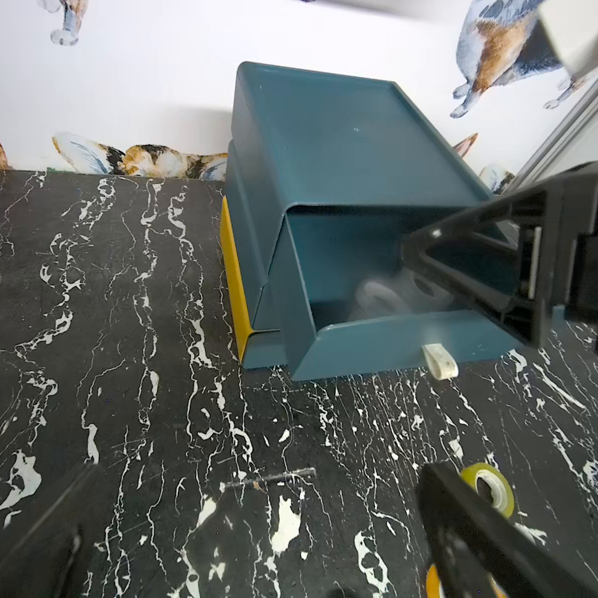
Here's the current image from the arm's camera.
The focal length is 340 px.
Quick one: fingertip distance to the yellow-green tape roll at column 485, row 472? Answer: 37.9 centimeters
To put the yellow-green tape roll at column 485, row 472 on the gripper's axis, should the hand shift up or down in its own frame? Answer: down
